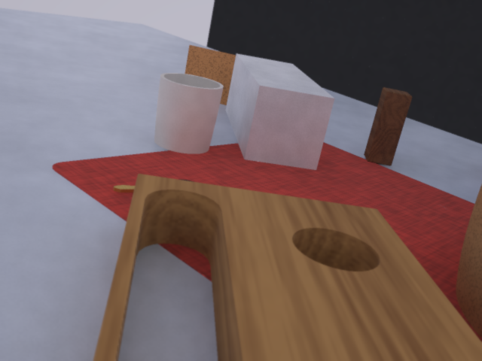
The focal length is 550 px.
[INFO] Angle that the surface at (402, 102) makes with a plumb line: 0°
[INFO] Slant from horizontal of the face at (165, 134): 86°
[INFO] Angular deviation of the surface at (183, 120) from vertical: 3°
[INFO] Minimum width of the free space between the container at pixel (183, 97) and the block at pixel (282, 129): 23 mm
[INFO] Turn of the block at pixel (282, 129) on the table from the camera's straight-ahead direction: 11°
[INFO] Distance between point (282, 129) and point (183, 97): 73 mm
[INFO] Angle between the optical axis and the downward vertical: 70°
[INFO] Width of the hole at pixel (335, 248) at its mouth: 35 mm
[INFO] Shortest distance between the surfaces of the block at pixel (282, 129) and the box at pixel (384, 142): 54 mm
